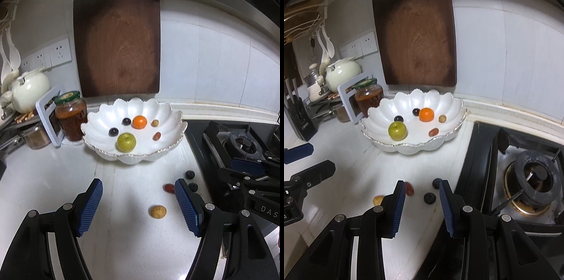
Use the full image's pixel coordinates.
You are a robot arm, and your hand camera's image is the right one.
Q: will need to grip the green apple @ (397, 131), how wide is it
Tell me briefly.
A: The green apple @ (397, 131): about 4.6cm.
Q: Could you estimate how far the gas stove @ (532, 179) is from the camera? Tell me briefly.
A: 17.2cm or so.
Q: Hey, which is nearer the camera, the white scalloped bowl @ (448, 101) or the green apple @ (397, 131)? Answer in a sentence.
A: The green apple is closest.
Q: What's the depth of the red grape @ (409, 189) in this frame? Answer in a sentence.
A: It's roughly 23.5cm from the lens.
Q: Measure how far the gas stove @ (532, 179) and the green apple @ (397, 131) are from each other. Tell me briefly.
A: Around 31.0cm.
